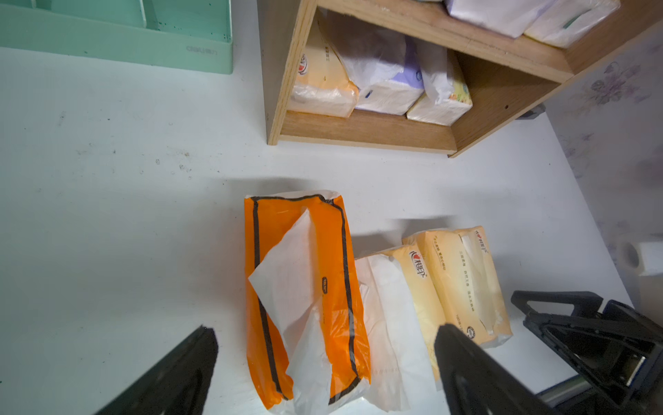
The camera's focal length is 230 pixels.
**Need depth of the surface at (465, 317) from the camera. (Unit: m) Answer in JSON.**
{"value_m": 0.249}

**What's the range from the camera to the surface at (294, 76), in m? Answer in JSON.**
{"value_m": 0.200}

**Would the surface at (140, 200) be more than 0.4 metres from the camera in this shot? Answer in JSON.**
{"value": false}

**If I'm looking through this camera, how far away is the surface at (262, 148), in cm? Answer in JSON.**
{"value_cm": 28.6}

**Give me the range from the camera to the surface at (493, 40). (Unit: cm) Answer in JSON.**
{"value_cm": 21.0}

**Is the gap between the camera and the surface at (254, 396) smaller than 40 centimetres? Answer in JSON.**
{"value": true}

